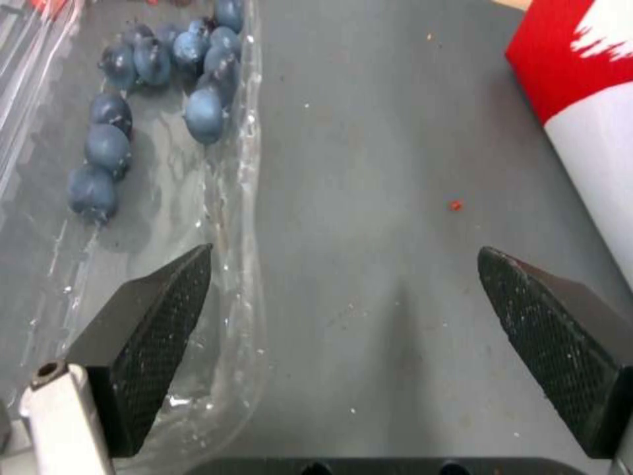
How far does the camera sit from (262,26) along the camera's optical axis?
0.801ft

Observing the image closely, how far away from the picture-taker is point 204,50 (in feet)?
0.576

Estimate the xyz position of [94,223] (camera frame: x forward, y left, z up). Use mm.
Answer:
(151, 107, 6)

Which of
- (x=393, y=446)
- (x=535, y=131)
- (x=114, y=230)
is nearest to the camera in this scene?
(x=393, y=446)

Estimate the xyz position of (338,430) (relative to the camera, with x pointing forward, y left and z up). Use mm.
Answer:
(127, -8, -56)

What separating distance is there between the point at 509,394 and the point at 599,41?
0.159m

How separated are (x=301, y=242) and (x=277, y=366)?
0.049m

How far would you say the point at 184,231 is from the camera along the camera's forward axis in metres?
0.157

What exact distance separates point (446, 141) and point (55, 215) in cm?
22.4

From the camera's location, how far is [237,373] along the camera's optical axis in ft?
0.430

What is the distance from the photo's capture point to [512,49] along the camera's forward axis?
0.255 m

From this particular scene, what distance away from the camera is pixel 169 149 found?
17.7cm

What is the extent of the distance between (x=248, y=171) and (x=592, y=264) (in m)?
0.200

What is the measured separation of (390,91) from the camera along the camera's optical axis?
0.230 meters

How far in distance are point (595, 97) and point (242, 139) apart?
205mm

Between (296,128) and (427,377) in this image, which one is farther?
(296,128)

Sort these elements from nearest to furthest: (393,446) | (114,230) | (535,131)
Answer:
(393,446), (114,230), (535,131)

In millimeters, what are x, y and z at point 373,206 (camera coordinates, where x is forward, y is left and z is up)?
(180, -31, 14)

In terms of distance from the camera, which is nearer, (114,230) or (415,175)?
(114,230)

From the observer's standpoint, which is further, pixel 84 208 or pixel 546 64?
pixel 546 64

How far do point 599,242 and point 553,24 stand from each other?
11.3 cm

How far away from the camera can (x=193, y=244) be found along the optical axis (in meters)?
0.154

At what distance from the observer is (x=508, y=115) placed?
23.6cm
